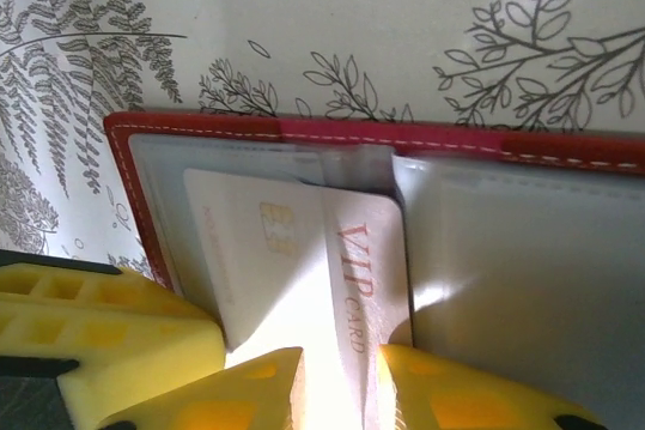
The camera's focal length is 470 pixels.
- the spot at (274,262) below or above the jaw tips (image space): above
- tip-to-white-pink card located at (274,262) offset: 1.5cm left, then 1.3cm up, then 1.8cm forward
